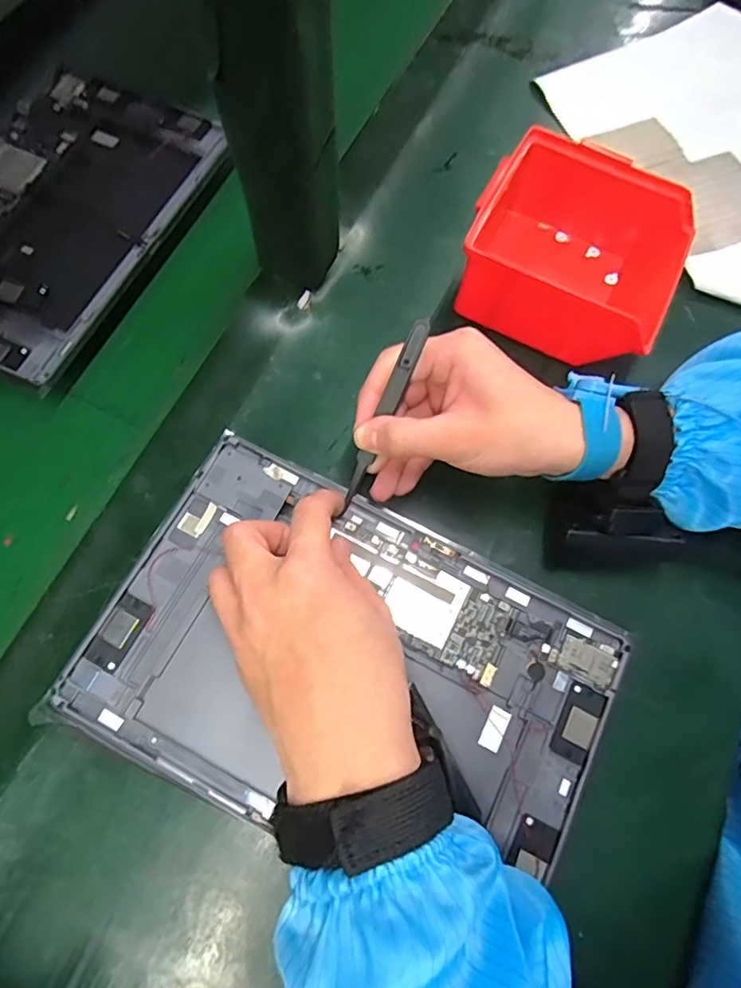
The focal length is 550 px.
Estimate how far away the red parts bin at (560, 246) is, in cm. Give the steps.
Edges: (475, 205), (678, 286)
Actual size across the line of sight ≈ 14.8 cm
Size in pixels = sqrt((678 - 475)^2 + (286 - 205)^2) = 219 px
Depth = focal length * actual size / size in pixels = 550 * 14.8 / 219 = 37.2 cm
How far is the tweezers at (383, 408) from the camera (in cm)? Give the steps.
Edges: (417, 320), (342, 516)
Actual size across the line of sight ≈ 11.3 cm
Size in pixels = sqrt((417 - 342)^2 + (516 - 320)^2) = 210 px
Depth = focal length * actual size / size in pixels = 550 * 11.3 / 210 = 29.6 cm
